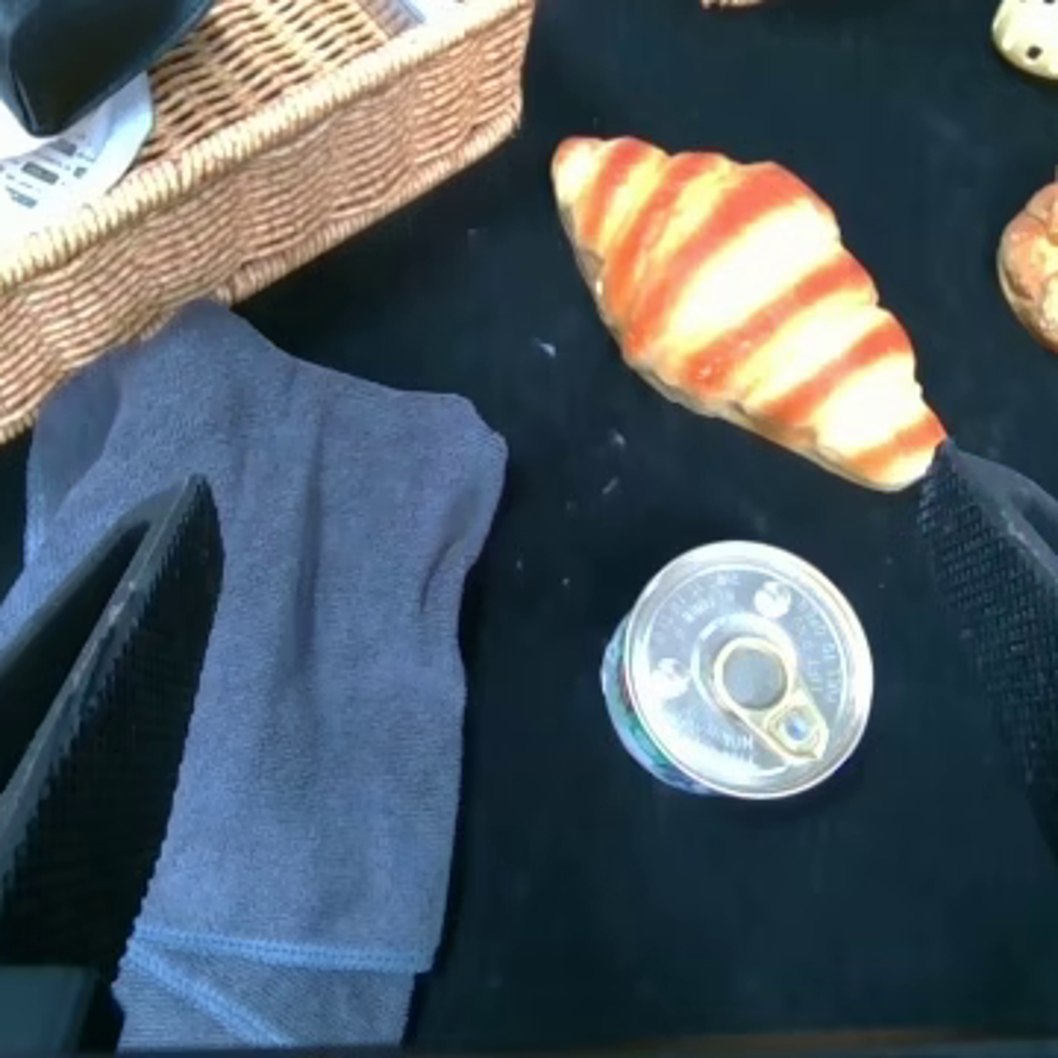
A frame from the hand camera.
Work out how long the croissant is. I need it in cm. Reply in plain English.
Best guess, 12.0 centimetres.
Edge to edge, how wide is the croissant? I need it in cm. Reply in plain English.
Roughly 7.2 centimetres.
